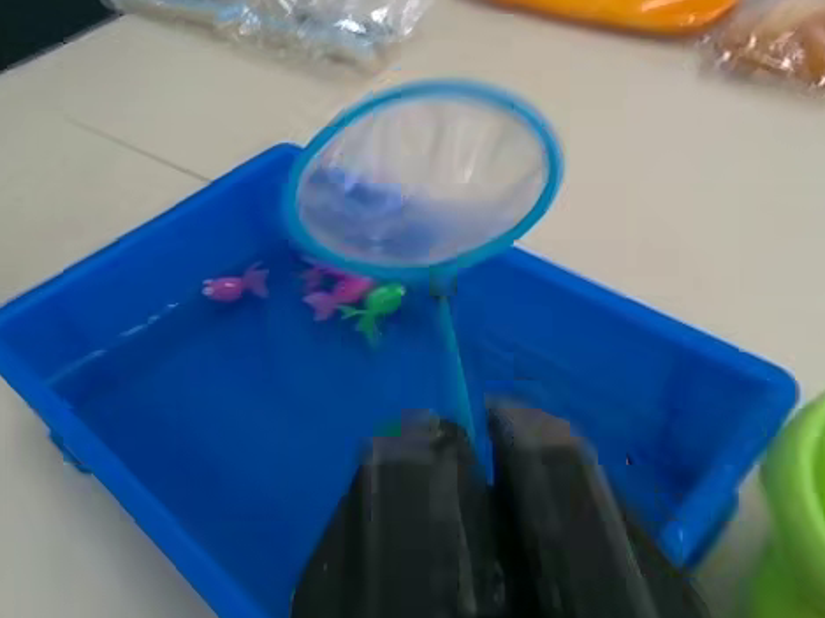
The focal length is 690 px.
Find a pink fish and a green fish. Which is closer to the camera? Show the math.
Pink fish: pixel (254, 282), depth ≈ 37.8 cm
Green fish: pixel (384, 300), depth ≈ 34.3 cm
Depths: 34.3 < 37.8
Closer to the camera: green fish
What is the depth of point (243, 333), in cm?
35.3
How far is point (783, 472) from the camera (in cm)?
19.3
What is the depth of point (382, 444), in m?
0.08
